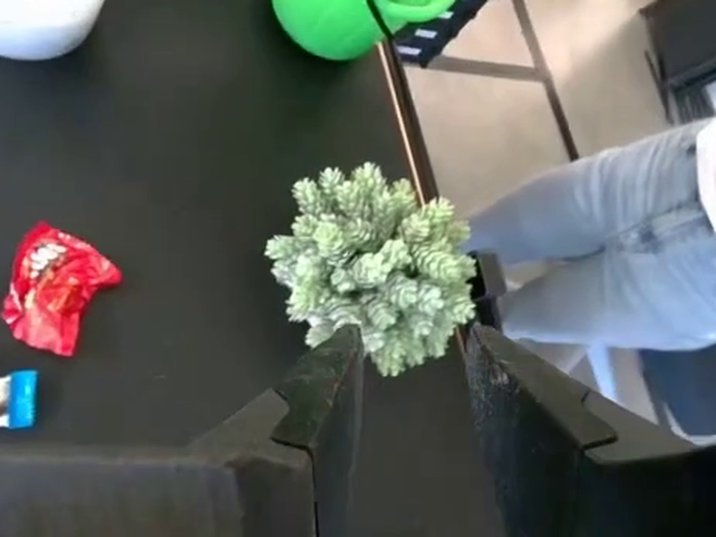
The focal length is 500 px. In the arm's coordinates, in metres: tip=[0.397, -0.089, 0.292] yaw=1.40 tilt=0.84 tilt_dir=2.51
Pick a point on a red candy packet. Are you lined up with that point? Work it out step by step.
Red candy packet: at (64, 270)
Spot straight below the gripper: (205, 429)
Error right in the picture ≈ -0.107 m
Error up in the picture ≈ 0.098 m
Picture right, in the arm's axes = (cos(yaw), sin(yaw)) = (cos(1.40), sin(1.40)) = (0.170, 0.985)
Picture up, in the arm's axes = (-sin(yaw), cos(yaw)) = (-0.985, 0.170)
Move = error right × picture right + error up × picture up = -0.107 × (0.170, 0.985) + 0.098 × (-0.985, 0.170) = (-0.115, -0.089) m
New position = tip + move = (0.397, -0.089) + (-0.115, -0.089) = (0.282, -0.178) m
Length of the move = √((-0.115)² + (-0.089)²) = 0.145 m
Lined up (within 0.02 m)? 0.145 ≥ 0.02, so no
